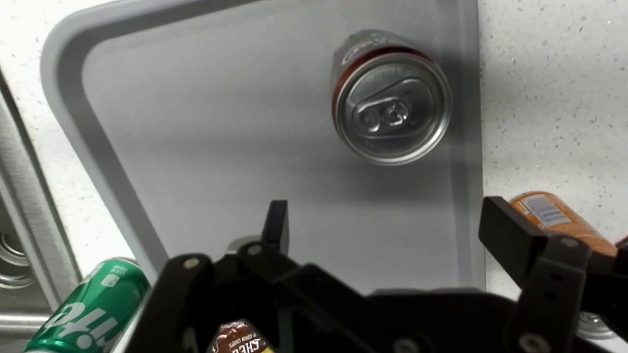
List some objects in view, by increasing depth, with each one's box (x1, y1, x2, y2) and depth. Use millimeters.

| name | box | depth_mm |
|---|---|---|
| silver soda can | [331, 29, 452, 166] | 166 |
| gray plastic tray | [41, 0, 485, 293] | 279 |
| green soda can | [24, 257, 150, 353] | 281 |
| orange soda can | [510, 191, 617, 257] | 290 |
| stainless steel sink | [0, 73, 79, 353] | 353 |

